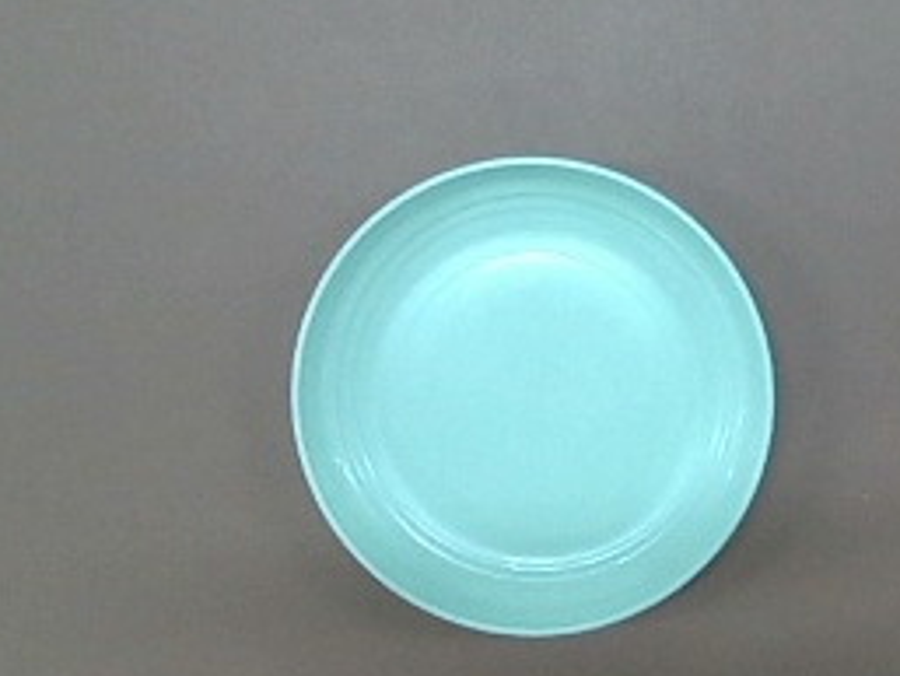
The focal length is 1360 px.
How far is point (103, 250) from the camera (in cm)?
57.9
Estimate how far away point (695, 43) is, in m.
0.564
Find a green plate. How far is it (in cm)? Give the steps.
Position in the image: (530, 397)
Edges: (292, 397), (775, 397)
Size in the image = 775 - 292 = 483 px
True size ≈ 19.8 cm
Depth = focal length · true size / size in the image = 1360 · 19.8 / 483 = 55.8 cm
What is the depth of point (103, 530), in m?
0.592
